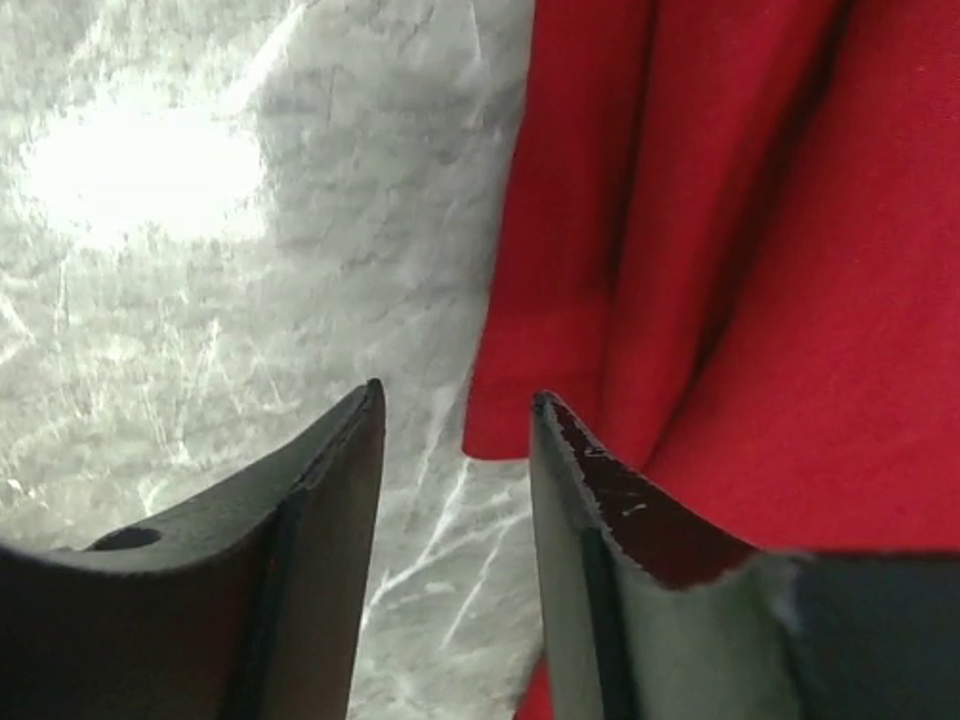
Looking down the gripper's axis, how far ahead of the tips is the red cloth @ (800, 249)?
33 mm
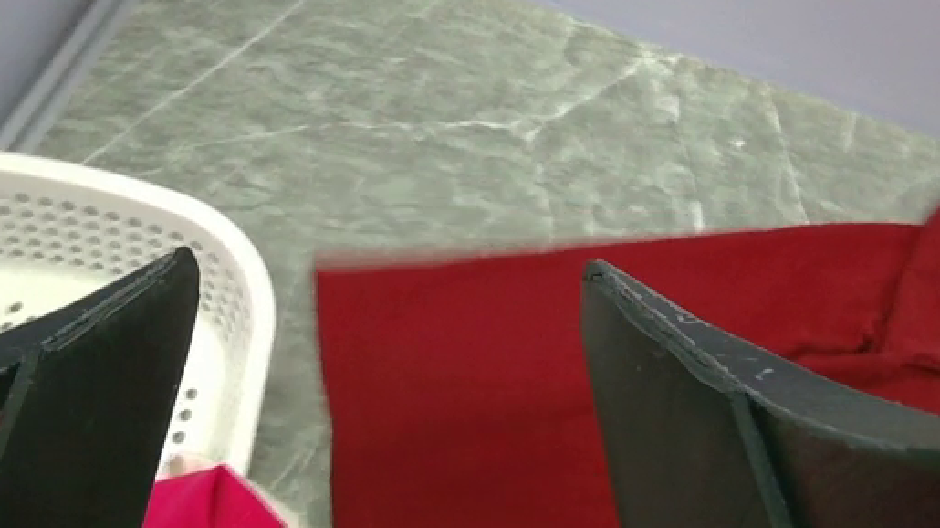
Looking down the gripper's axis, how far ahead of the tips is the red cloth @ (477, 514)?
31 mm
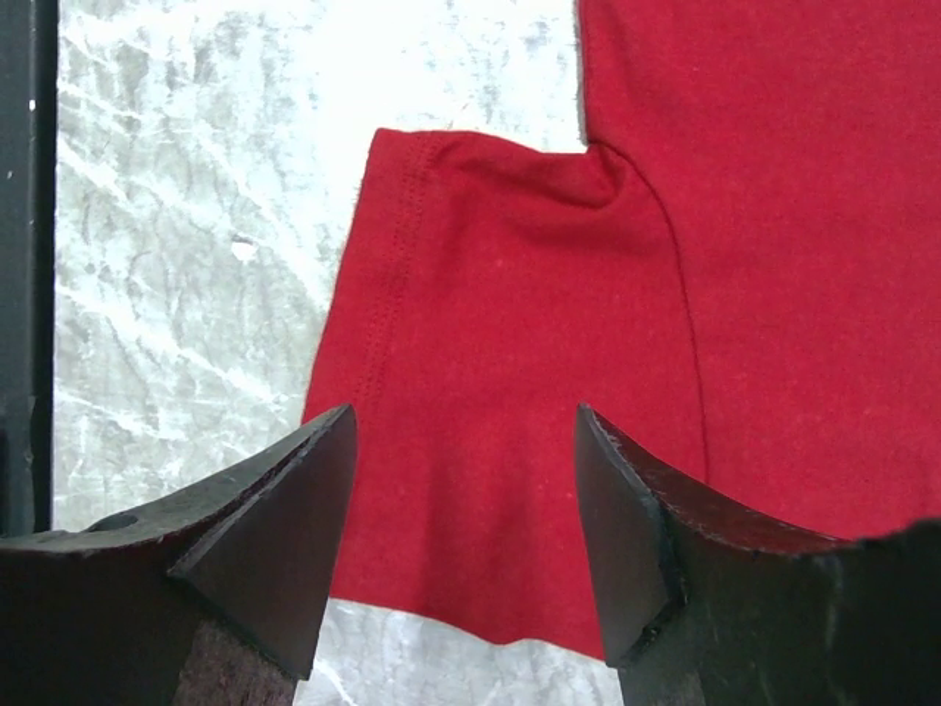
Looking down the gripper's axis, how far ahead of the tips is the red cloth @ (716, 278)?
71 mm
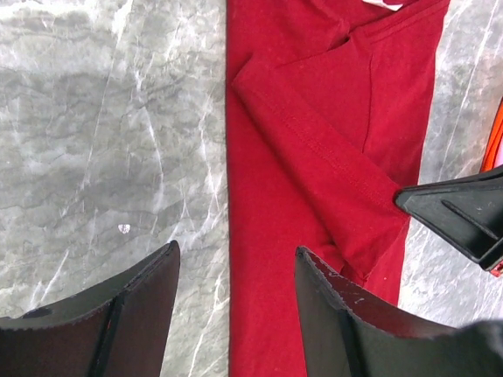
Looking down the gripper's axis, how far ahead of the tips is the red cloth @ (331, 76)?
172 mm
